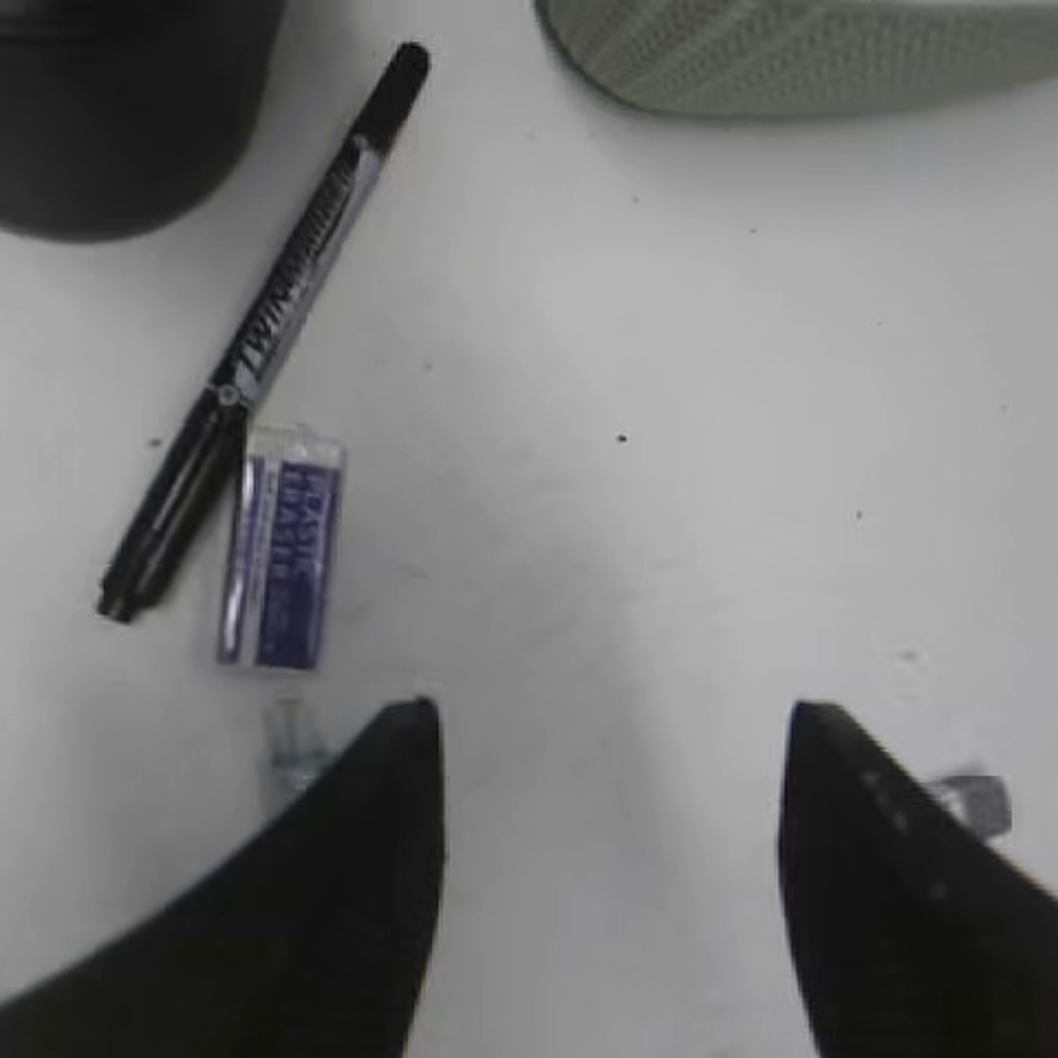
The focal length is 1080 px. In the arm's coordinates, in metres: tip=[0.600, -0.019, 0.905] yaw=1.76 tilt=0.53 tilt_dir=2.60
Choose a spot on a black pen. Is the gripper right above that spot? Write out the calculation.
Black pen: pixel (203, 457)
Going straight down, the gripper lands at: (388, 652)
Offset right in the picture ≈ -0.040 m
Offset up in the picture ≈ 0.042 m
Picture right, in the arm's axes = (cos(yaw), sin(yaw)) = (cos(1.76), sin(1.76)) = (-0.188, 0.982)
Picture up, in the arm's axes = (-sin(yaw), cos(yaw)) = (-0.982, -0.188)
Move = offset right × picture right + offset up × picture up = -0.040 × (-0.188, 0.982) + 0.042 × (-0.982, -0.188) = (-0.034, -0.047) m
Target = tip + move = (0.600, -0.019) + (-0.034, -0.047) = (0.566, -0.066) m
Distance to move = √((-0.034)² + (-0.047)²) = 0.058 m
Lined up (within 0.02 m)? 0.058 ≥ 0.02, so no
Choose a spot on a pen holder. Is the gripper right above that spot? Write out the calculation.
Pen holder: pixel (71, 120)
Going straight down, the gripper lands at: (388, 652)
Offset right in the picture ≈ -0.060 m
Offset up in the picture ≈ 0.090 m
Picture right, in the arm's axes = (cos(yaw), sin(yaw)) = (cos(1.76), sin(1.76)) = (-0.188, 0.982)
Picture up, in the arm's axes = (-sin(yaw), cos(yaw)) = (-0.982, -0.188)
Move = offset right × picture right + offset up × picture up = -0.060 × (-0.188, 0.982) + 0.090 × (-0.982, -0.188) = (-0.077, -0.076) m
Target = tip + move = (0.600, -0.019) + (-0.077, -0.076) = (0.523, -0.095) m
Distance to move = √((-0.077)² + (-0.076)²) = 0.108 m
Lined up (within 0.02 m)? 0.108 ≥ 0.02, so no
